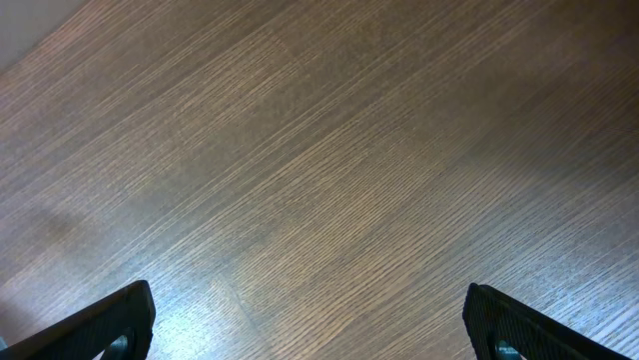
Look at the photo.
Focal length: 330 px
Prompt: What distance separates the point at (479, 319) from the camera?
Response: approx. 8.8 centimetres

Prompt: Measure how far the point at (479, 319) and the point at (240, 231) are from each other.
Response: approx. 22.1 centimetres

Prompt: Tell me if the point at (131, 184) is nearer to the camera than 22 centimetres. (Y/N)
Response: N

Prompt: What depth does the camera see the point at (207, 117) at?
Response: approx. 29.0 centimetres

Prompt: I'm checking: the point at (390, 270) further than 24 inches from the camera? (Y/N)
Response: N

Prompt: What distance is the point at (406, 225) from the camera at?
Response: approx. 27.0 centimetres

